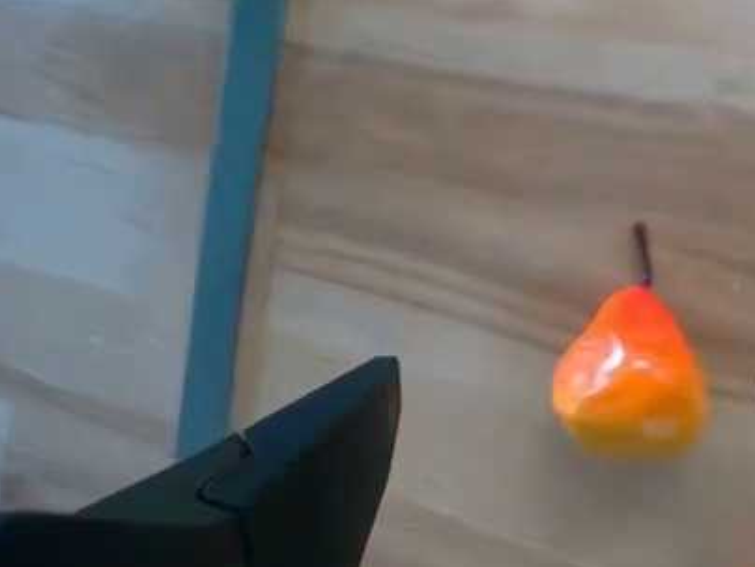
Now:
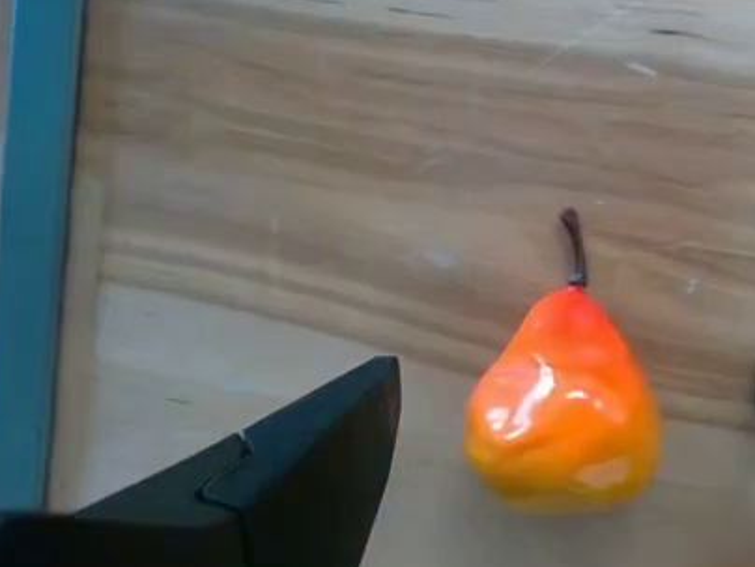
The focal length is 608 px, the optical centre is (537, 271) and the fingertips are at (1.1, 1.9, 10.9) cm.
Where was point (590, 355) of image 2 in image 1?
[651, 337]
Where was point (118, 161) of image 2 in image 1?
[290, 179]
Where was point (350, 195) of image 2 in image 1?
[468, 209]
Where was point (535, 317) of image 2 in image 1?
[609, 306]
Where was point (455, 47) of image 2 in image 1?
[554, 96]
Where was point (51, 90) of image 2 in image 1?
[246, 125]
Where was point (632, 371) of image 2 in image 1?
[686, 348]
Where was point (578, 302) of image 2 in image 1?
[643, 296]
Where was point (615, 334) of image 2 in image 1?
[672, 322]
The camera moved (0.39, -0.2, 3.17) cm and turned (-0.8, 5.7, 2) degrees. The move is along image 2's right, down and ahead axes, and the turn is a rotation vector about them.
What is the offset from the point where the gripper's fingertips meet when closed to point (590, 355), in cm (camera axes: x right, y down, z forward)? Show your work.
In image 1: (651, 337)
Lens distortion: small
Corrected for the turn = (651, 337) rotated by (0.8, -5.7, -2) degrees = (591, 325)
Parallax in y = 325 - 355 = -30 px
Pixels from centre = 325 - 271 = 54 px
Depth = (focal length * move down - pixels from centre * move ahead) / parallax = (608 * (-0.2) - 54 * 3.17) / (-30) = (-121.6 - 171.18) / (-30) = -292.78 / (-30) = 9.8 cm
Right of the camera = (x - centre x) * depth / focal length = (590 - 537) * 9.8 / 608 = 0.9 cm
Down from the camera = (y - centre y) * depth / focal length = (355 - 271) * 9.8 / 608 = 1.4 cm
From the fingertips = (right, down, depth) - fingertips = (0.9, 1.4, 9.8) - (1.1, 1.9, 10.9) = (-0.2, -0.5, -1.1) cm
Between the fingers? yes
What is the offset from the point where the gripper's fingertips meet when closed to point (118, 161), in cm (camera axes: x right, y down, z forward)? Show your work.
In image 1: (290, 179)
Lens distortion: small
Corrected for the turn = (290, 179) rotated by (0.8, -5.7, -2) degrees = (212, 176)
Parallax in x = 212 - 118 = 94 px
Pixels from centre = 212 - 537 = -325 px
Depth = (focal length * move right - pixels from centre * move ahead) / parallax = (608 * 0.39 - (-325) * 3.17) / 94 = (237.12 - (-1030.25)) / 94 = 1267.37 / 94 = 13.5 cm
Right of the camera = (x - centre x) * depth / focal length = (118 - 537) * 13.5 / 608 = -9.3 cm
Down from the camera = (y - centre y) * depth / focal length = (161 - 271) * 13.5 / 608 = -2.4 cm
From the fingertips = (right, down, depth) - fingertips = (-9.3, -2.4, 13.5) - (1.1, 1.9, 10.9) = (-10.4, -4.3, 2.6) cm
Between the fingers? no
